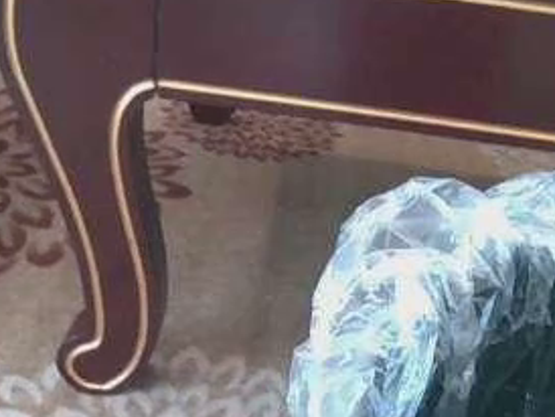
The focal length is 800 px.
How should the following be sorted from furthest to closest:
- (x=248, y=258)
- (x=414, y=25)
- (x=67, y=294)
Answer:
(x=248, y=258) > (x=67, y=294) > (x=414, y=25)

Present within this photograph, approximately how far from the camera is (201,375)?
31.03 inches

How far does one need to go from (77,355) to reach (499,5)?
0.47 meters

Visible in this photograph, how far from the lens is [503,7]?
1.810ft

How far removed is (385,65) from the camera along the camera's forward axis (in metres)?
0.57

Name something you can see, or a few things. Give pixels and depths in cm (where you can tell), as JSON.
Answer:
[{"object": "crinkled plastic liner", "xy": [456, 298]}, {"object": "curved table leg", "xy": [102, 175], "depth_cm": 64.1}]

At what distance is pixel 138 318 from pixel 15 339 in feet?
0.58

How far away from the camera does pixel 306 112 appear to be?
1.953 ft

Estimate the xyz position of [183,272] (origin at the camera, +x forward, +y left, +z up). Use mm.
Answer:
(950, 111, -77)

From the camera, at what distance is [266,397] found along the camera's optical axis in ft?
2.52

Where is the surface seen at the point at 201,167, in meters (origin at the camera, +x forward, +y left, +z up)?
(1.208, 0.112, 0.059)

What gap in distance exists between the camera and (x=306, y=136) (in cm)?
135.6

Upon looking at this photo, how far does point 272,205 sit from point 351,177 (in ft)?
0.56

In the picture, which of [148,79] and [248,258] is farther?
[248,258]

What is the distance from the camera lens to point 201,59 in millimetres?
585

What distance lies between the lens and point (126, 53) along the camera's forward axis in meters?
0.59

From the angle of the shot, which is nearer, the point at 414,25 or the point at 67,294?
the point at 414,25

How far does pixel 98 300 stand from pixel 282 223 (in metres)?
0.42
